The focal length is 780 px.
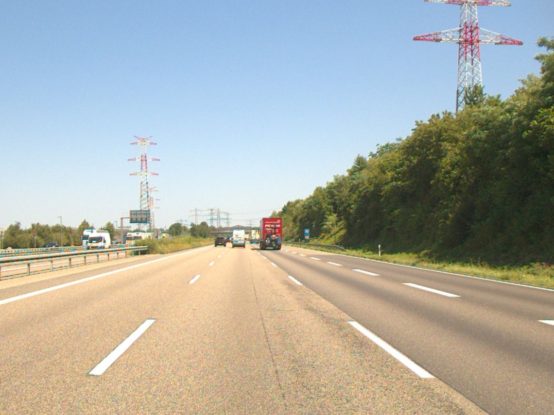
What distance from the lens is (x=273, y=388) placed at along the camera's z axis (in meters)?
8.25

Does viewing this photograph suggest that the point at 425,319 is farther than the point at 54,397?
Yes

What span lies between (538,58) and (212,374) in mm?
34917

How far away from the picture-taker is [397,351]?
11073mm

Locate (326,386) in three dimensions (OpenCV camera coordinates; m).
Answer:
(0.52, 1.82, 8.31)

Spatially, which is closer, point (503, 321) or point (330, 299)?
point (503, 321)

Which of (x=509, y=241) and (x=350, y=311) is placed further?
(x=509, y=241)

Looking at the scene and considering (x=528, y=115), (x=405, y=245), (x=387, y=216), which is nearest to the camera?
(x=528, y=115)

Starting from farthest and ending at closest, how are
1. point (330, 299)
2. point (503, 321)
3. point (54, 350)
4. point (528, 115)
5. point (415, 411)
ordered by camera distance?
point (528, 115) → point (330, 299) → point (503, 321) → point (54, 350) → point (415, 411)

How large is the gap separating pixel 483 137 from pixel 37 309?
3183 centimetres

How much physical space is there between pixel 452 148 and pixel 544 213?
20.2 meters

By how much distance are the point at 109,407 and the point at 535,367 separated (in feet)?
17.1

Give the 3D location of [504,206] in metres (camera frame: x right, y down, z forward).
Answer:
(12.74, -0.06, 44.33)

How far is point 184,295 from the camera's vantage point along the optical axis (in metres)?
21.4

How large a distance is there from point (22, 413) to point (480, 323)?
9.96 metres

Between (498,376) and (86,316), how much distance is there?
353 inches

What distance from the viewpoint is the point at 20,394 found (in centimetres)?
771

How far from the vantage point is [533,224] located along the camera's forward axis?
3917 cm

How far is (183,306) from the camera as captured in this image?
1790cm

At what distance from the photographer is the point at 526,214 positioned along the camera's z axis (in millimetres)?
41031

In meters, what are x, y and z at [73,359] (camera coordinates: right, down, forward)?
(-2.60, 1.86, 9.91)

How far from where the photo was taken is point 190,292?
2255cm

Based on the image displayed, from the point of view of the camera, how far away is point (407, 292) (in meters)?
23.2
